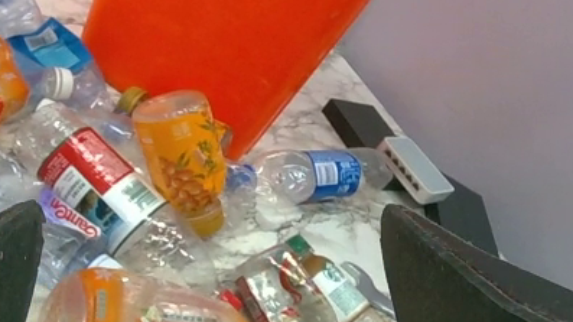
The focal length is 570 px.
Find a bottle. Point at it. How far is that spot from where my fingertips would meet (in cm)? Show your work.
Where the fingertips would meet: at (211, 217), depth ≈ 14.9 cm
Bottle: at (57, 146), depth ≈ 44.3 cm
Forward = object depth - fingertip depth = 44.3 - 14.9 = 29.4 cm
Right of the fingertips ≈ -13.5 cm
Down from the fingertips ≈ -1.8 cm
Total distance = sqrt(forward^2 + right^2 + down^2) = sqrt(29.4^2 + (-13.5)^2 + (-1.8)^2) = 32.4 cm
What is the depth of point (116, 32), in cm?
60.6
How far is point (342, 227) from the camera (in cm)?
66.8
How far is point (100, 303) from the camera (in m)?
0.35
